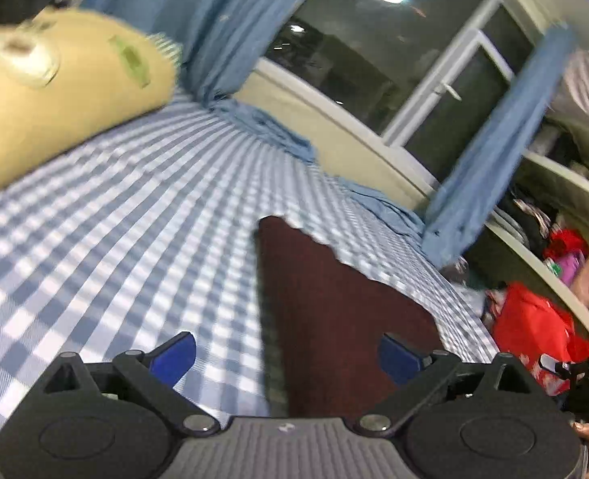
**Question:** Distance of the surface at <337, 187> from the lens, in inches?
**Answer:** The surface at <337, 187> appears at a camera distance of 50.2 in.

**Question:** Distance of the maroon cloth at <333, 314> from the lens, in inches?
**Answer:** The maroon cloth at <333, 314> appears at a camera distance of 12.5 in.

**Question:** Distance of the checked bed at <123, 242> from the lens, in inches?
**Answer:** The checked bed at <123, 242> appears at a camera distance of 10.2 in.

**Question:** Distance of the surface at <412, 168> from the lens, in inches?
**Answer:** The surface at <412, 168> appears at a camera distance of 59.8 in.

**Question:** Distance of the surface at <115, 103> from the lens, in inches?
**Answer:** The surface at <115, 103> appears at a camera distance of 15.2 in.

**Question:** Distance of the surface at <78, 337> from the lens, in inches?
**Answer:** The surface at <78, 337> appears at a camera distance of 6.1 in.

